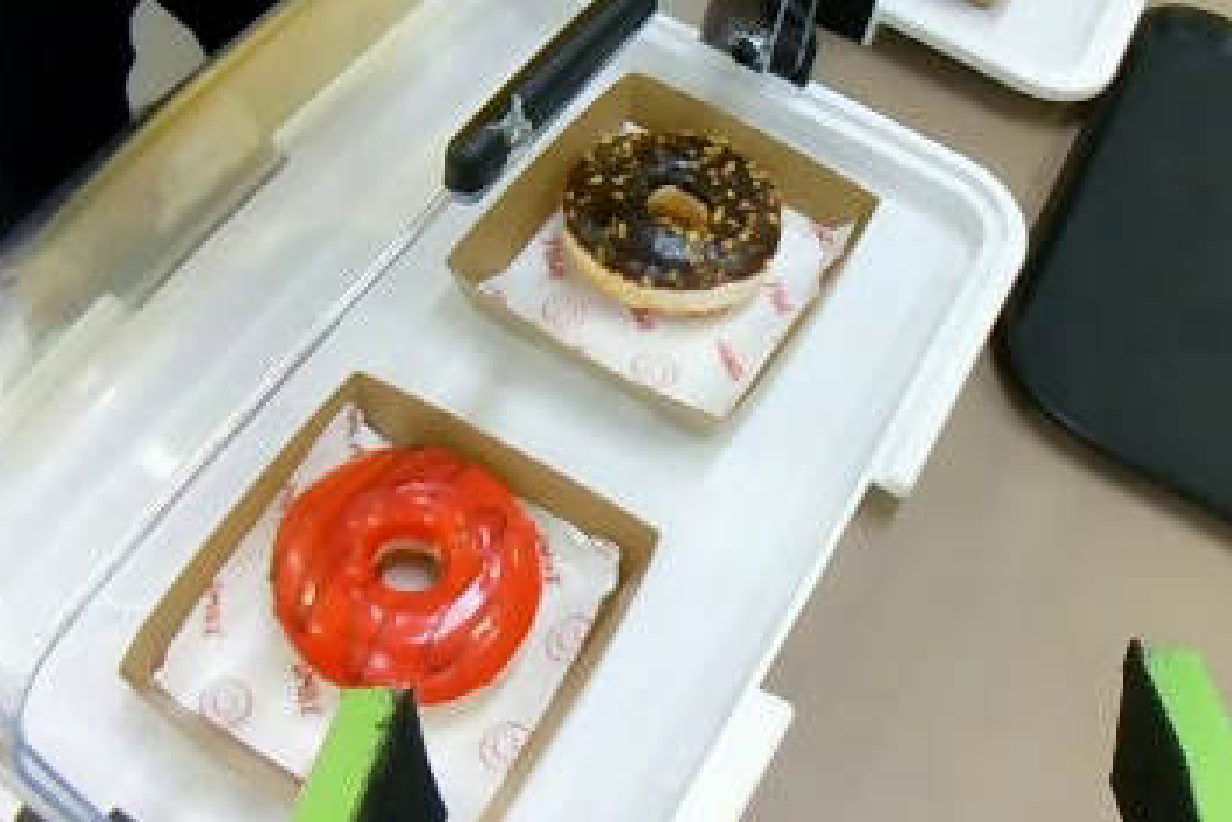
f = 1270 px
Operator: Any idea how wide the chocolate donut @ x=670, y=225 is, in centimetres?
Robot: Looks like 8.9 centimetres.
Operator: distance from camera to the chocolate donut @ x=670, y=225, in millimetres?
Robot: Roughly 521 millimetres.
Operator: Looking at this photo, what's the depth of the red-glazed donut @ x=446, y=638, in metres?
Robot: Roughly 0.393 metres from the viewpoint.
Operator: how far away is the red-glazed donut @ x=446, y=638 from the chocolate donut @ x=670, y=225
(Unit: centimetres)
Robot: Best guess: 20.3 centimetres.
